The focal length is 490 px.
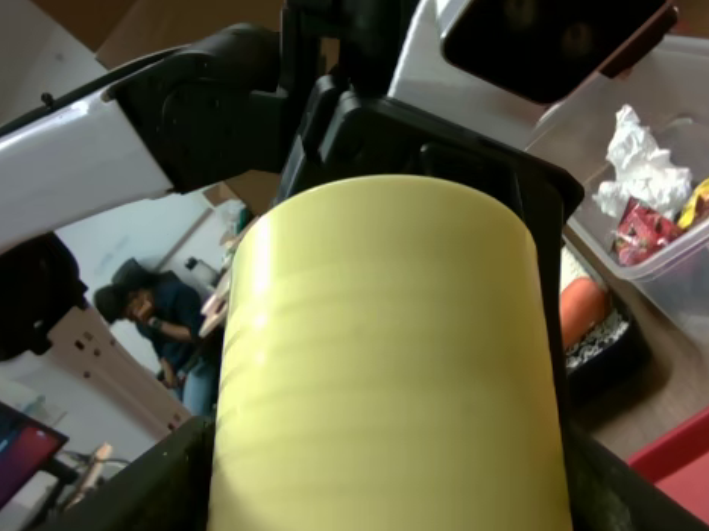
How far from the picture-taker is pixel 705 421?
0.291 m

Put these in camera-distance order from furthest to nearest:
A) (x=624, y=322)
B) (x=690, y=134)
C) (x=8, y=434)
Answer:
(x=8, y=434)
(x=690, y=134)
(x=624, y=322)

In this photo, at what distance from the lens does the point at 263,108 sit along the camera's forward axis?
0.210 metres

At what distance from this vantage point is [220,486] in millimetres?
79

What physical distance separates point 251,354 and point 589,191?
560mm

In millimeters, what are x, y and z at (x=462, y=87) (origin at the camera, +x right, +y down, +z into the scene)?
(30, -50, 136)

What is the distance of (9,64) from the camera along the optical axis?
7.118 ft

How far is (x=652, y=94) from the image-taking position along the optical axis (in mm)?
519

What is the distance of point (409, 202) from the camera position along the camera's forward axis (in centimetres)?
8.1

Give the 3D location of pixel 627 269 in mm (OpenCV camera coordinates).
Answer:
(176, 2, 306)

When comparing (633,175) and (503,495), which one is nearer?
(503,495)

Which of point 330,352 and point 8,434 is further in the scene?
point 8,434

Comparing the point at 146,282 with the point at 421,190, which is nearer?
the point at 421,190

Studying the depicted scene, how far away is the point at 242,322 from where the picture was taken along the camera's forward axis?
0.298ft

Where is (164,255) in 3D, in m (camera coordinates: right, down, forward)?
(-0.942, -0.049, 2.504)

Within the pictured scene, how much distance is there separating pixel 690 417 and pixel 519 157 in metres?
0.259

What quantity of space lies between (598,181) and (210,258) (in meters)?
2.156

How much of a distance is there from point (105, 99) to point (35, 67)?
8.033ft

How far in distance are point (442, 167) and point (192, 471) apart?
0.302 feet

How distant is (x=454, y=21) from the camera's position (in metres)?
0.116

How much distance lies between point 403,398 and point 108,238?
2.696m

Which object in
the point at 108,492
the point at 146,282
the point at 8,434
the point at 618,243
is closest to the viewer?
the point at 108,492

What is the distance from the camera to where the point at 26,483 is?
1453mm
